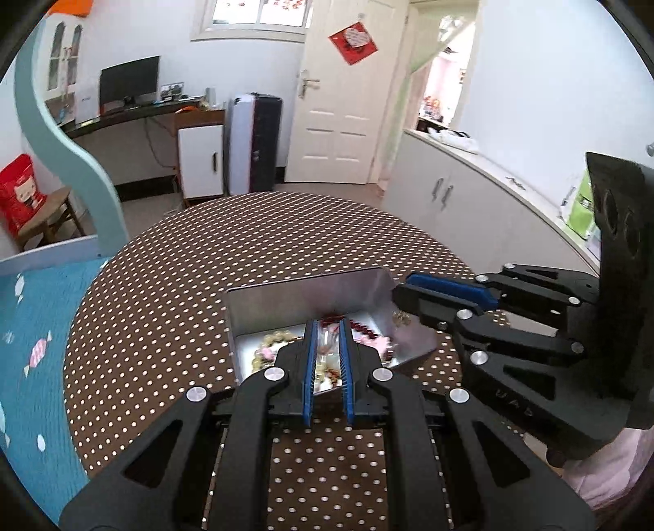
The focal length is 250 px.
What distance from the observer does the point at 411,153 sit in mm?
1154

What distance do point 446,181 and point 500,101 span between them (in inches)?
28.81

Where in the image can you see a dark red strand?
(361, 327)

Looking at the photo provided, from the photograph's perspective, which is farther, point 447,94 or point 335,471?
point 447,94

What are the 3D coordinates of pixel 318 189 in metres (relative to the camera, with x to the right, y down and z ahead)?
(-0.082, -0.665, 2.199)

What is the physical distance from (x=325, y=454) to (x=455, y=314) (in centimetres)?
14.4

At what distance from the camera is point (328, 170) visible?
2.225 meters

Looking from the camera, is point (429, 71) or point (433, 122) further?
point (433, 122)

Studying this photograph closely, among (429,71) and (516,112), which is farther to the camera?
(429,71)

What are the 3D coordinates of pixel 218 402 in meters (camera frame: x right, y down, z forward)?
(-0.035, 0.045, 0.067)

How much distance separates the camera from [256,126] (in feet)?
4.595

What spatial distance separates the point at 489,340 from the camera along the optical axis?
0.090 meters

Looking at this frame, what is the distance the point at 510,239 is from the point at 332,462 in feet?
3.074

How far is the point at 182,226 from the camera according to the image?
1.097ft

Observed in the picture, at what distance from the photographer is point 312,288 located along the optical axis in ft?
0.697

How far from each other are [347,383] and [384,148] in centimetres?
252.2

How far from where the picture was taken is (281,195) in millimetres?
449

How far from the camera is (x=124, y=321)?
0.649ft
